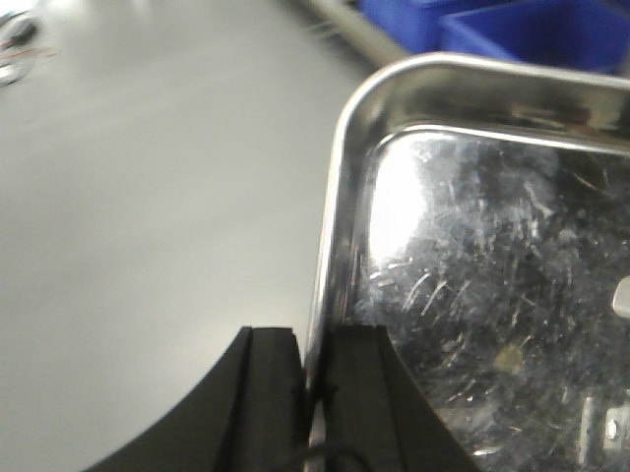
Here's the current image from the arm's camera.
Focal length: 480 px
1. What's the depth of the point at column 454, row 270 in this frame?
0.168m
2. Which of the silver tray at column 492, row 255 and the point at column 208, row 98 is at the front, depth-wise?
the silver tray at column 492, row 255
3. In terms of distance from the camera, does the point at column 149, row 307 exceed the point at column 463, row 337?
yep
